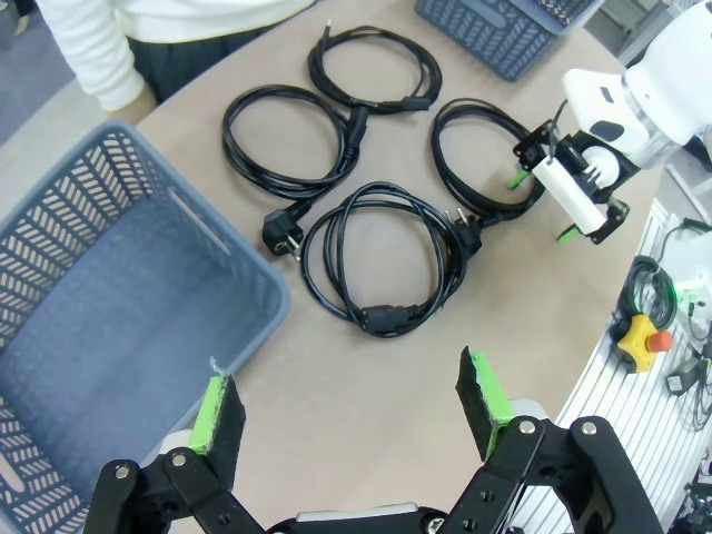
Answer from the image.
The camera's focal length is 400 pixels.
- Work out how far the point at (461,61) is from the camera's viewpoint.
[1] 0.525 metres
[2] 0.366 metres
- [1]
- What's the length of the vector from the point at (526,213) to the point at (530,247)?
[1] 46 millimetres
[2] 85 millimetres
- [1]
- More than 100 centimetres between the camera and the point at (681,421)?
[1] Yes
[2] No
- [2]
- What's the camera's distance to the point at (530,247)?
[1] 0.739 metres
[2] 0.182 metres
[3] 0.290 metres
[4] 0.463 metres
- [4]
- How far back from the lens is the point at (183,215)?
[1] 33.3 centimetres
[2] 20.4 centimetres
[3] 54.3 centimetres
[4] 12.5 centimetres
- [1]
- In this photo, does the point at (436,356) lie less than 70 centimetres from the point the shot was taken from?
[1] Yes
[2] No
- [1]
